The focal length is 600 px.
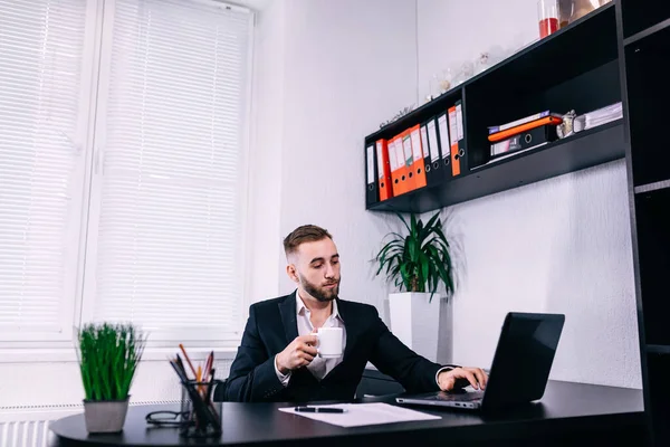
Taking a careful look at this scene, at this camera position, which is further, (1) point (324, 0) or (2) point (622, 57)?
(1) point (324, 0)

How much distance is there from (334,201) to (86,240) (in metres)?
1.21

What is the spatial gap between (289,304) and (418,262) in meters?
0.89

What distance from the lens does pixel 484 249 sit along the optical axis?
8.86 feet

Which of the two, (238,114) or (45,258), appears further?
(238,114)

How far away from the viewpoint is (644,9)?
1.67 m

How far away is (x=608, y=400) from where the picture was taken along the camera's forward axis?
160 centimetres

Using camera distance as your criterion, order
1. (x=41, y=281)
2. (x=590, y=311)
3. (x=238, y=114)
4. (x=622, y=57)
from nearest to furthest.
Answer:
(x=622, y=57) < (x=590, y=311) < (x=41, y=281) < (x=238, y=114)

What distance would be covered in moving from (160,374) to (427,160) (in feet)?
5.07

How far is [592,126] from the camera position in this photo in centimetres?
190

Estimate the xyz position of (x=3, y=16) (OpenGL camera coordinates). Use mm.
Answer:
(-1581, 989, -2873)

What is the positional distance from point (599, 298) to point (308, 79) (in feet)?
5.76

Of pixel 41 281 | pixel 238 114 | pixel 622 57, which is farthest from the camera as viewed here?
pixel 238 114

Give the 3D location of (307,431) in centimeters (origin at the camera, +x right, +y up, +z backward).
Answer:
(-5, -37, -106)

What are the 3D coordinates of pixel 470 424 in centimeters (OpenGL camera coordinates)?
(26, -38, -115)

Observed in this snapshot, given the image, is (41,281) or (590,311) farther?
(41,281)

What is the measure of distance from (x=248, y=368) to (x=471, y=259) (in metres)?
1.26

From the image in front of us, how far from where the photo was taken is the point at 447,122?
8.38 ft

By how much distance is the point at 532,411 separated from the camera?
1.32 m

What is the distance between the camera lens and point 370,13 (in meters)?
3.31

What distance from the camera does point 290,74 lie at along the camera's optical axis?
120 inches

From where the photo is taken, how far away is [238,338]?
123 inches

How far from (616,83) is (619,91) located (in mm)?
31
